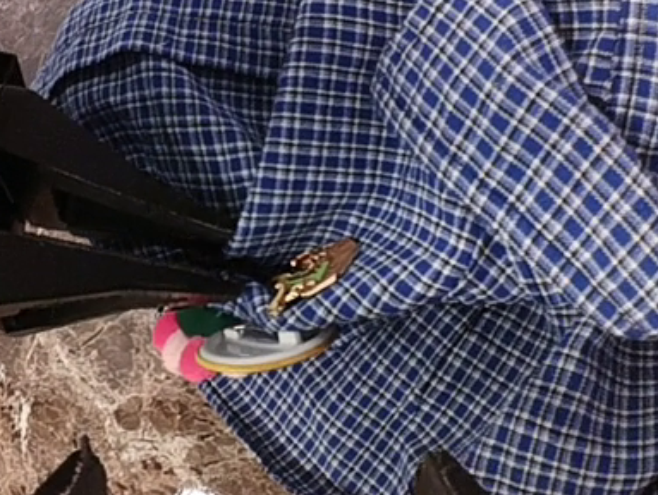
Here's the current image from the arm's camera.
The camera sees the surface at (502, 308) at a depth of 0.177 m.
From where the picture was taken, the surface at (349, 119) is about 0.157 m away.
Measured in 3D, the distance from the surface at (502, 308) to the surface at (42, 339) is 0.235 m.
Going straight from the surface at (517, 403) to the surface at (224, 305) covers 0.089 m.
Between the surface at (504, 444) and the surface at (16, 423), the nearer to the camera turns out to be the surface at (504, 444).
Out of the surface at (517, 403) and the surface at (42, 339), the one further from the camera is the surface at (42, 339).
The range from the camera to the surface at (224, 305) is 0.176 m.
